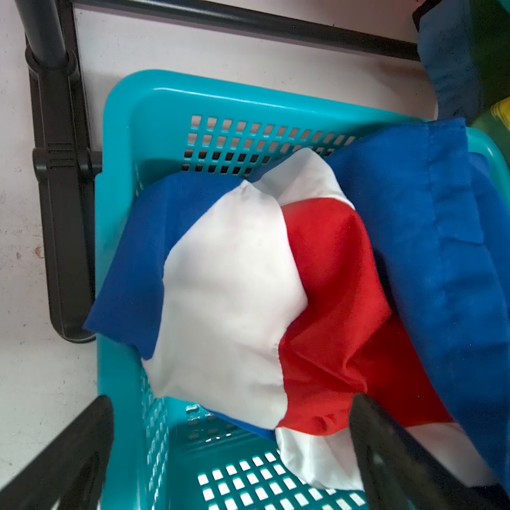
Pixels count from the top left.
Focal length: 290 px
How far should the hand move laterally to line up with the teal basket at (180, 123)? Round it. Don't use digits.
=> Three centimetres to the left
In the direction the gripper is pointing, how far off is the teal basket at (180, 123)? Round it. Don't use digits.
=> Thirteen centimetres
